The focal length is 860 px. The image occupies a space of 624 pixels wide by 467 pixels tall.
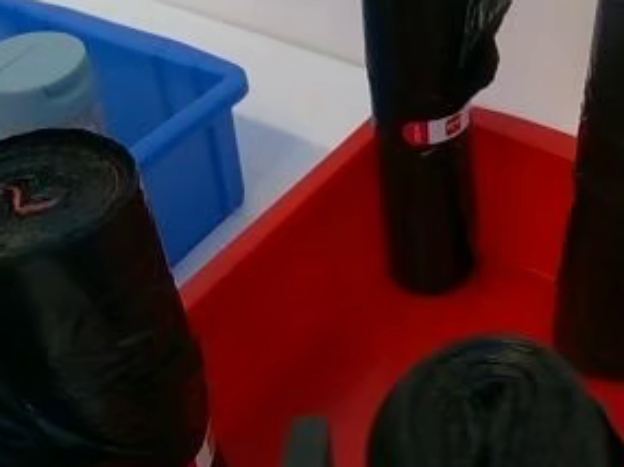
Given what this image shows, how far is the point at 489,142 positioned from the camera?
1.139ft

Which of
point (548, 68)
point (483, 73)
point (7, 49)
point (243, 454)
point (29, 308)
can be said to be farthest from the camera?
point (548, 68)

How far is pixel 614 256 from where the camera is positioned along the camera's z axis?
289mm

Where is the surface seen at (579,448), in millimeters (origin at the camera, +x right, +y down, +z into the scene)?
(41, 33, 131)

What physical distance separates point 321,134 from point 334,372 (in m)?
0.16

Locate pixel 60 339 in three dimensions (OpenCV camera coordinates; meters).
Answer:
(-0.052, 0.022, 0.189)

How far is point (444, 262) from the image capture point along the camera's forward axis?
362 mm

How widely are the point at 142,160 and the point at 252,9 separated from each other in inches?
8.94

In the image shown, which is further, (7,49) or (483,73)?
(7,49)

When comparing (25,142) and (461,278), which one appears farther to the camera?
(461,278)

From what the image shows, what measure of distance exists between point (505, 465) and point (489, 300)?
0.24m

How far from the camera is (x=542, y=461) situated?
12.8cm

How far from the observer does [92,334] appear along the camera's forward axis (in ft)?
0.63

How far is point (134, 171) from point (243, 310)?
130 mm

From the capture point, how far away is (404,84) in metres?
0.30

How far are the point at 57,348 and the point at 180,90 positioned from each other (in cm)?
24.3

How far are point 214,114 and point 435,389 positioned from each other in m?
0.26

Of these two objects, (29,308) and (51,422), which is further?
(51,422)

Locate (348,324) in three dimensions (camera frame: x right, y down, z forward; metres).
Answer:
(0.016, 0.038, 0.366)

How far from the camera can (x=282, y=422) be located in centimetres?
33.5

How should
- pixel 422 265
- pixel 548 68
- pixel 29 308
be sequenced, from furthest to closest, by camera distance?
pixel 548 68 → pixel 422 265 → pixel 29 308

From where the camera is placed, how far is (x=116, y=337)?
0.19 m

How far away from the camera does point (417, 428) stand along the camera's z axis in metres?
0.14
